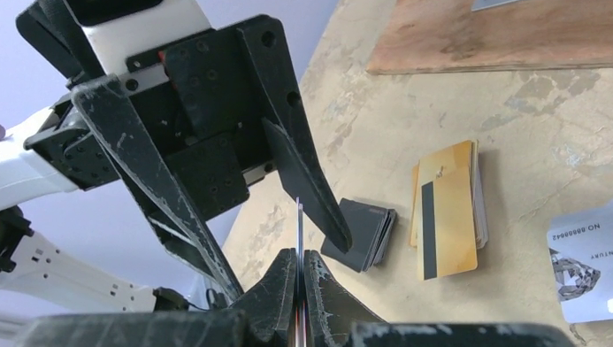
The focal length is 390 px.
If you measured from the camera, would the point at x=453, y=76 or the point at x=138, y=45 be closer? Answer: the point at x=138, y=45
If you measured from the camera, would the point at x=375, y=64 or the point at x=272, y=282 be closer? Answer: the point at x=272, y=282
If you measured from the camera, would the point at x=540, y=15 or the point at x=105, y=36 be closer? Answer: the point at x=105, y=36
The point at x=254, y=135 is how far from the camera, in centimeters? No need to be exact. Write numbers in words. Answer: twenty-two centimetres
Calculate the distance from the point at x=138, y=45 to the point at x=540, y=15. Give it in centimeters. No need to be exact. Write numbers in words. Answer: thirty-one centimetres
